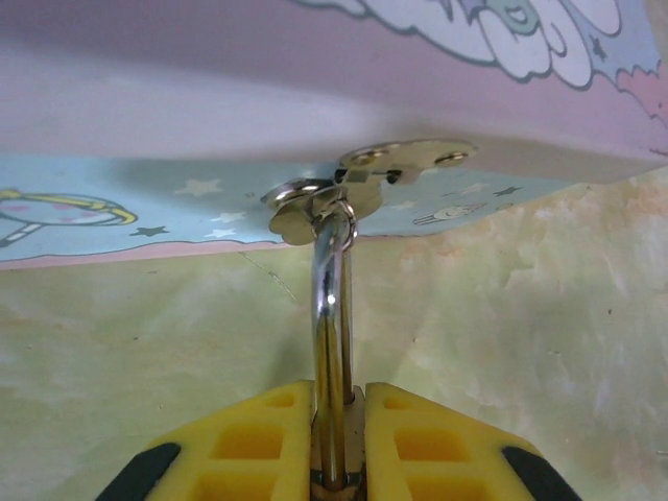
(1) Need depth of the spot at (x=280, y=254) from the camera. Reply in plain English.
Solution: It's roughly 114 mm from the lens.
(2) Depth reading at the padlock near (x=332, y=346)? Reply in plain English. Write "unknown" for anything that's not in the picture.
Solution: The depth is 68 mm.
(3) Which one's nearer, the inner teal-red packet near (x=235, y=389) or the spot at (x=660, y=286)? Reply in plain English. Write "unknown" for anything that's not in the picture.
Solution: unknown
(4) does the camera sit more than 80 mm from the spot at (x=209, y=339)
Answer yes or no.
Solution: yes
